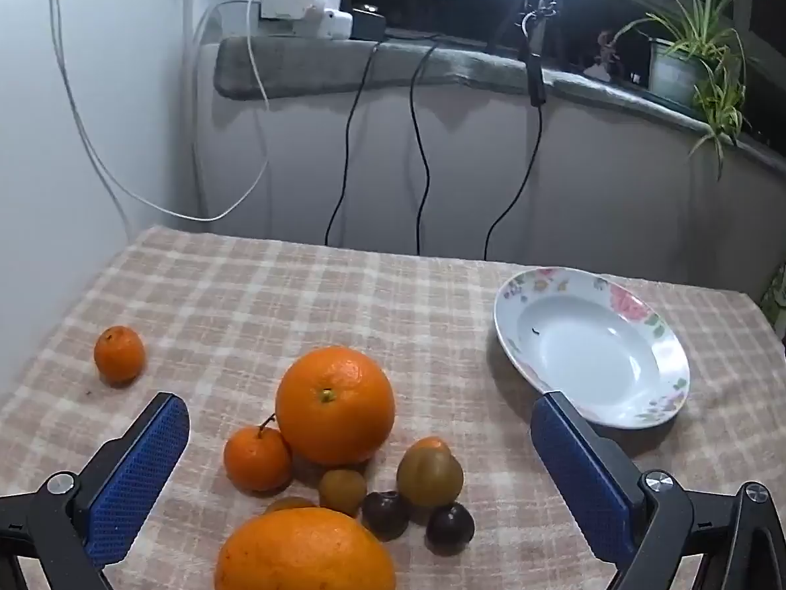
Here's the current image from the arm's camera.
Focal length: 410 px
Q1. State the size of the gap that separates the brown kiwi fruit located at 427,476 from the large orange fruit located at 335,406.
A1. 0.013 meters

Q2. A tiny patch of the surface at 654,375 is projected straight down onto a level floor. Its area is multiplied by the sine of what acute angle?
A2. 59 deg

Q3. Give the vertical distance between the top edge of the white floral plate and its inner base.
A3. 0.027 meters

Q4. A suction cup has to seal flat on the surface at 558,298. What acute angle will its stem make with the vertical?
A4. 33 deg

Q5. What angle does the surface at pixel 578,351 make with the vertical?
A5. 88 deg

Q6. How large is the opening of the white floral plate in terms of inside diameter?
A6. 0.164 meters

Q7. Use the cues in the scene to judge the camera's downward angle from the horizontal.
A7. 37 deg

